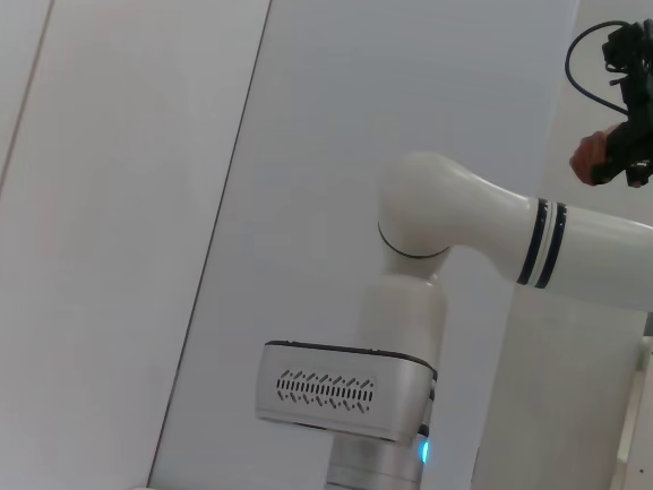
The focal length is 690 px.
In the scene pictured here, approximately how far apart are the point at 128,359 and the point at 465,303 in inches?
15.62

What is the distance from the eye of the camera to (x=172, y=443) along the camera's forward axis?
869 mm

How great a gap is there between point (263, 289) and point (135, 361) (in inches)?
7.25

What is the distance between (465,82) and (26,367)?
602 millimetres

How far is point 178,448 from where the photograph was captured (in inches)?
34.11

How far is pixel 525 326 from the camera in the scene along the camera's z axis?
1765 millimetres

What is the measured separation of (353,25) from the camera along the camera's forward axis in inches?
35.82

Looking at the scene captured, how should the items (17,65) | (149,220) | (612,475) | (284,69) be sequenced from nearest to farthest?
(17,65), (149,220), (284,69), (612,475)

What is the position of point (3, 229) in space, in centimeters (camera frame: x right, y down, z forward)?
(-25.7, -1.3, 55.1)

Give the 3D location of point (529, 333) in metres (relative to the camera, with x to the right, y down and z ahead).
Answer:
(0.513, 0.224, 1.763)

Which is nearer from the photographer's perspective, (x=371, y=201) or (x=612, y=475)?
(x=371, y=201)

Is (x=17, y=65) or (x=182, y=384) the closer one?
(x=17, y=65)

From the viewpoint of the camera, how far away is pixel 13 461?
0.615 m

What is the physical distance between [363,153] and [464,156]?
12.6cm

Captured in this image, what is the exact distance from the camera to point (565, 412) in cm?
173.0

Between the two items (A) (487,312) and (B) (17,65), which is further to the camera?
(A) (487,312)

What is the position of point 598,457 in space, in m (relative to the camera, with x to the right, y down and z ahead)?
(0.661, 0.520, 1.706)

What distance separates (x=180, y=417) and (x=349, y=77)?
48.7cm

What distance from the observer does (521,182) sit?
0.846 meters

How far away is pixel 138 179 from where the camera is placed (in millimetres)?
714

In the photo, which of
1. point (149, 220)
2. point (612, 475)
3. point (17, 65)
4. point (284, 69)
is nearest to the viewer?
point (17, 65)

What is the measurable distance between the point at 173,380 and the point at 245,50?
0.432 m

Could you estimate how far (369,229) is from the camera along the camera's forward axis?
0.868m
